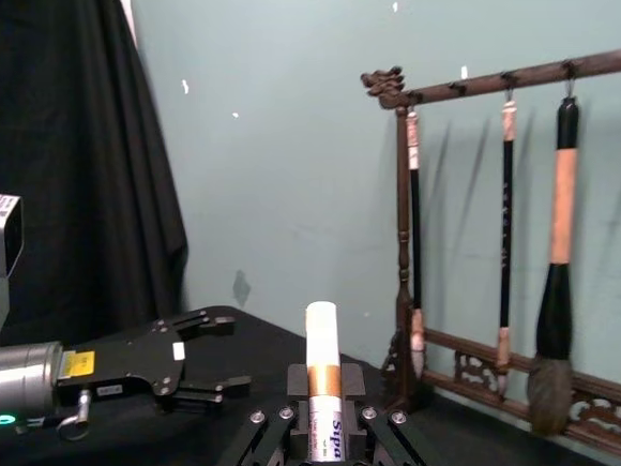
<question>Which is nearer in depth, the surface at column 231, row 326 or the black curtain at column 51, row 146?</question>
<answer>surface at column 231, row 326</answer>
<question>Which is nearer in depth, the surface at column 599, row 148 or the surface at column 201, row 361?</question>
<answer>surface at column 599, row 148</answer>
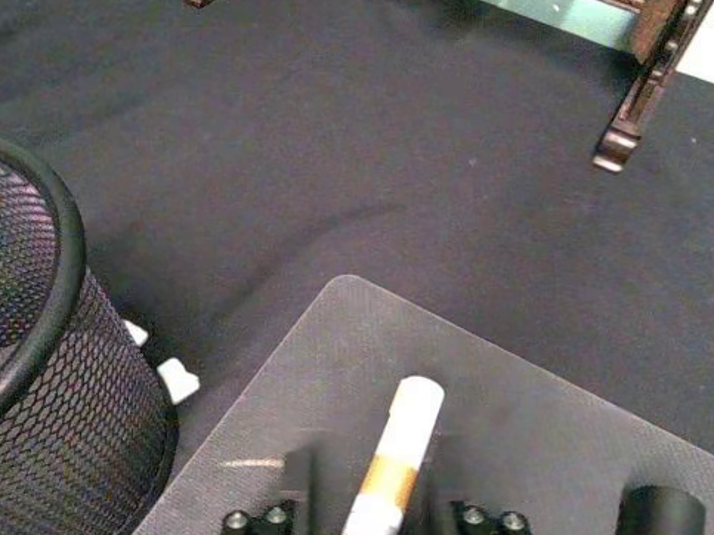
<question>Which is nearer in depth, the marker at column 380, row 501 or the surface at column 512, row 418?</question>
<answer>marker at column 380, row 501</answer>
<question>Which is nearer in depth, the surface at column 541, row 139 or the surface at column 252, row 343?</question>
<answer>surface at column 252, row 343</answer>
